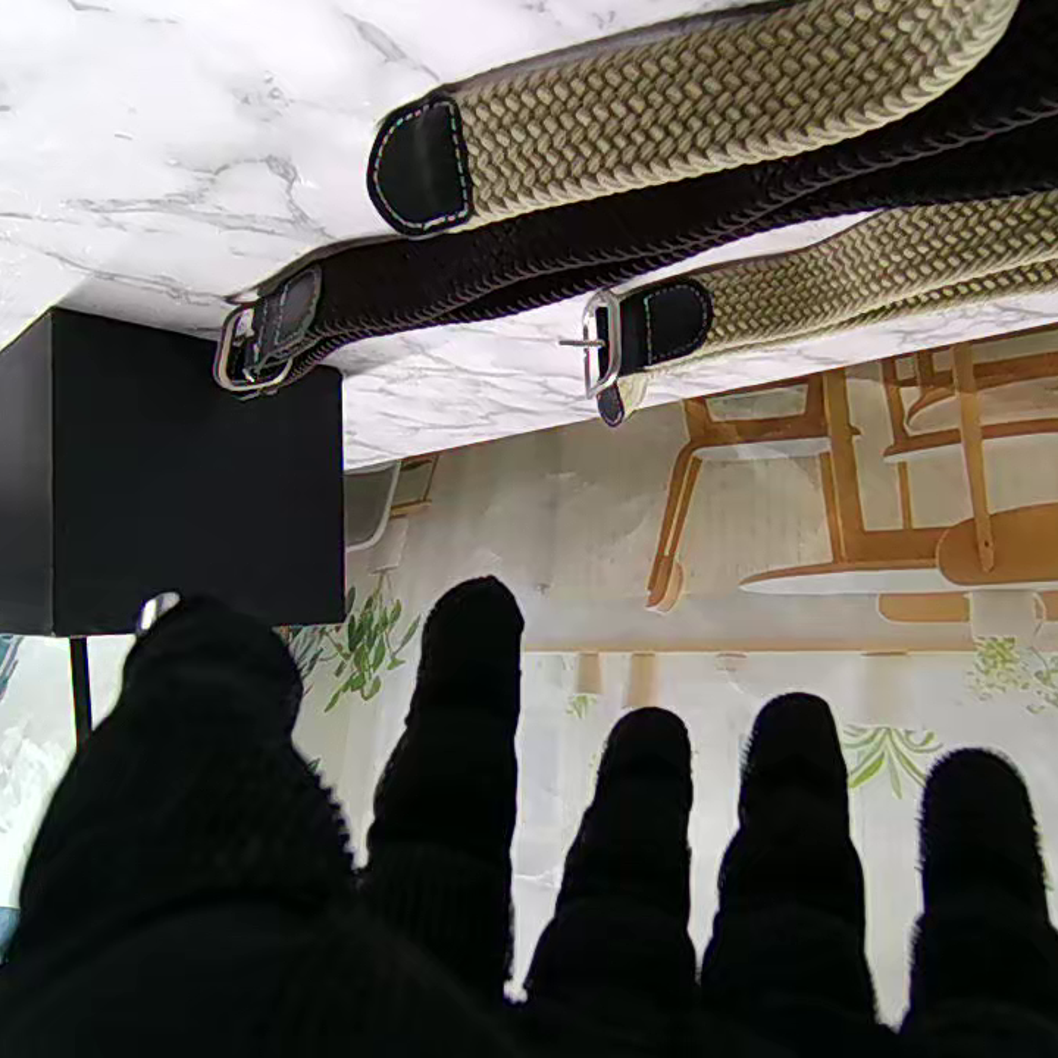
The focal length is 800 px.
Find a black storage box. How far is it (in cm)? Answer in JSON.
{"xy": [160, 482], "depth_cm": 38.1}
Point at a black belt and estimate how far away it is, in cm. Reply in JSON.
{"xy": [1055, 100], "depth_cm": 16.8}
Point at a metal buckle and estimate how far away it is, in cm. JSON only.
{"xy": [598, 340], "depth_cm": 36.3}
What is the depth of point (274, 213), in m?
0.274
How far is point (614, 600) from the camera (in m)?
0.744
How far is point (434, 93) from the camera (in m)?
0.212
